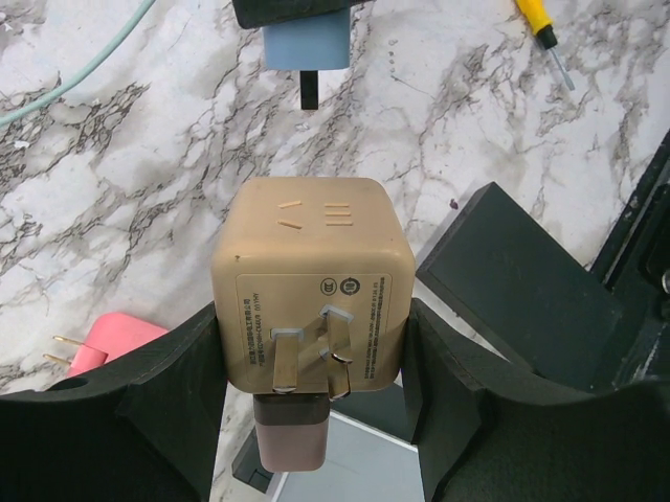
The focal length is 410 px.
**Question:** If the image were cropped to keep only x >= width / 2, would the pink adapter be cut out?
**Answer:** Yes.

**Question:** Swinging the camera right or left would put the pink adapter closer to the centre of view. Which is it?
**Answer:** Left.

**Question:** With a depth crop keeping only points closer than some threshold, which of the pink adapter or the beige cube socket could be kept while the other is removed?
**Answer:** The beige cube socket.

